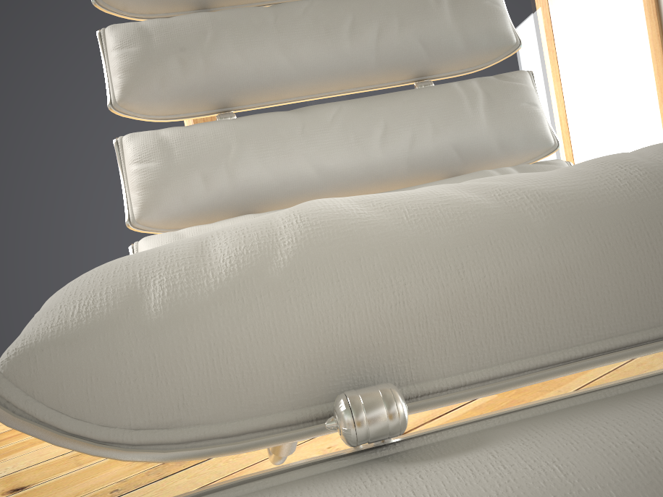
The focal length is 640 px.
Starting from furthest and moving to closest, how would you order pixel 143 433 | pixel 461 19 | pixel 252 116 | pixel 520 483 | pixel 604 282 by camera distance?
pixel 461 19 → pixel 252 116 → pixel 604 282 → pixel 143 433 → pixel 520 483

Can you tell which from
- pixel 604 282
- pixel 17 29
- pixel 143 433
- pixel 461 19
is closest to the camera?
pixel 143 433

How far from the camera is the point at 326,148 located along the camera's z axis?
0.78 meters

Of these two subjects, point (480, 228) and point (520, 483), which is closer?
point (520, 483)

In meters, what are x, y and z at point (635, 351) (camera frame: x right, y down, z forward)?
(0.13, 0.04, 0.28)

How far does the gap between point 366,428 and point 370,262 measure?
0.07 m

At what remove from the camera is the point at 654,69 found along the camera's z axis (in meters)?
3.54

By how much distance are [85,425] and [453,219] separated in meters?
0.17

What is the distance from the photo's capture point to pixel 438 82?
8.44 ft

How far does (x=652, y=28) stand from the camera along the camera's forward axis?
354 cm

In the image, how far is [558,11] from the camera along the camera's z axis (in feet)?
9.91

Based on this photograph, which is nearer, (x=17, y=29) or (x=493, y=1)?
(x=493, y=1)

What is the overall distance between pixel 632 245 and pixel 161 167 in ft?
1.90

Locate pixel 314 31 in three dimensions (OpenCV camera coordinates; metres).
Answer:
(-0.02, -0.28, 0.82)

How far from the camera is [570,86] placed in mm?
3050

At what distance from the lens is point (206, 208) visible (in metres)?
0.77

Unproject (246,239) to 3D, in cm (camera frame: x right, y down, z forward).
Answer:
(-4, 0, 27)

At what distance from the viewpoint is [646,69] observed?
349cm

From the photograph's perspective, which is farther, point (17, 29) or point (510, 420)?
point (17, 29)

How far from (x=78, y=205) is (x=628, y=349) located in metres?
1.70

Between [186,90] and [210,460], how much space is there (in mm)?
620

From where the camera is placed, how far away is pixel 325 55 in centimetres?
83

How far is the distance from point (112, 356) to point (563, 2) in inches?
131
